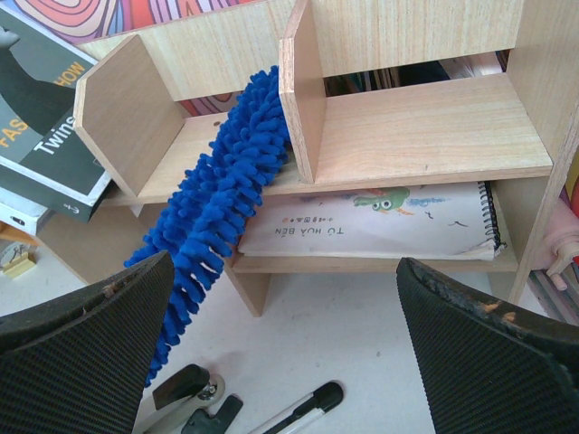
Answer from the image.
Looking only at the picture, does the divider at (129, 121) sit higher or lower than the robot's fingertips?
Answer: higher
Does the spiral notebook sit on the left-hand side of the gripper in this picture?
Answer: no
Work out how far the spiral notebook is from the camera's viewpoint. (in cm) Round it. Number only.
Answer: 38
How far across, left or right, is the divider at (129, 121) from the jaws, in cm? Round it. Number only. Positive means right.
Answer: -16
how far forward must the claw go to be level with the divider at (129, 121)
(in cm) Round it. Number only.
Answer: 23
